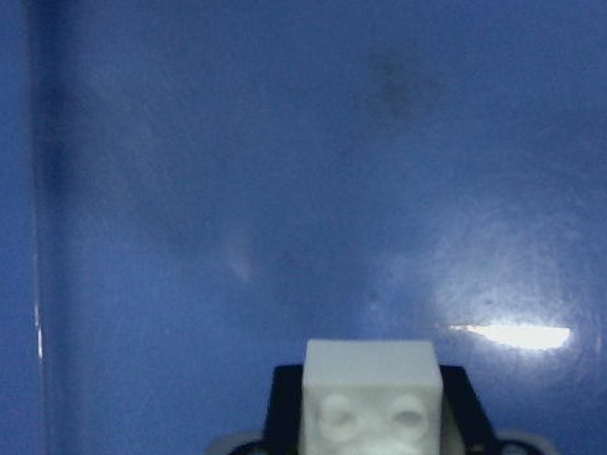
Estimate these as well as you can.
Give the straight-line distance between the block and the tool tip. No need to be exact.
0.03 meters
